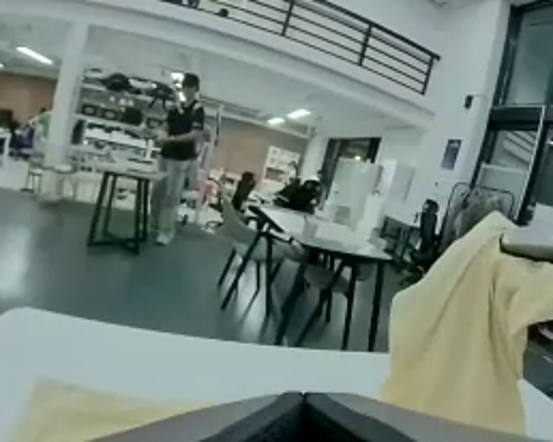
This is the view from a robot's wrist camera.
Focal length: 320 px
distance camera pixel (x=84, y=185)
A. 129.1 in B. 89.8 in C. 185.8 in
C.
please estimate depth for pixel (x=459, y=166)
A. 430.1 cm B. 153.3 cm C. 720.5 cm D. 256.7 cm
A.
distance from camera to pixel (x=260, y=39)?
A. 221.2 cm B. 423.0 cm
B.
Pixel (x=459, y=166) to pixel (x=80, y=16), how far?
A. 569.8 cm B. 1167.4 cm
A.
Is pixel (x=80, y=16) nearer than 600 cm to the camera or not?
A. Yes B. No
A.
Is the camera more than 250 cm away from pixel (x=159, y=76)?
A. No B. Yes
B.
